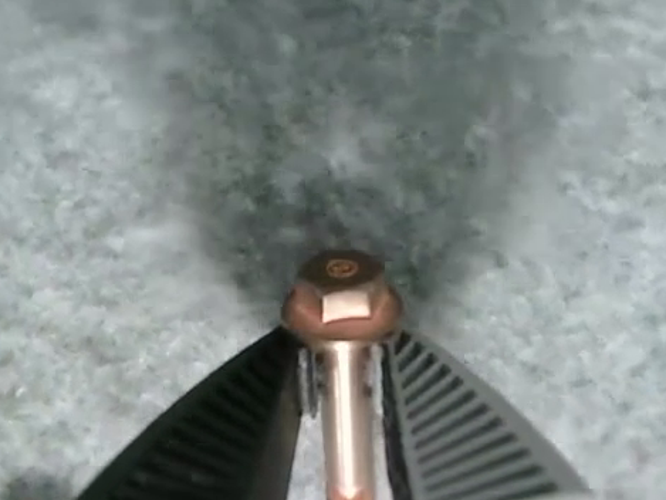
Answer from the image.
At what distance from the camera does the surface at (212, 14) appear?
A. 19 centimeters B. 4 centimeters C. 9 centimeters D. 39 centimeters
C.

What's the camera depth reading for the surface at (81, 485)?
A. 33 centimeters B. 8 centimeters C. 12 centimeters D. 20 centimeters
C.

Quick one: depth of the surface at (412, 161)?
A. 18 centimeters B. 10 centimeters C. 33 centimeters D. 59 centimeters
B.

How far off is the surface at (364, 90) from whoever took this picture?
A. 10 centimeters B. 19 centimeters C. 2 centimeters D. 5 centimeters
A.

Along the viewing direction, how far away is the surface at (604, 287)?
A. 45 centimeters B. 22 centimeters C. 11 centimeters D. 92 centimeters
C.

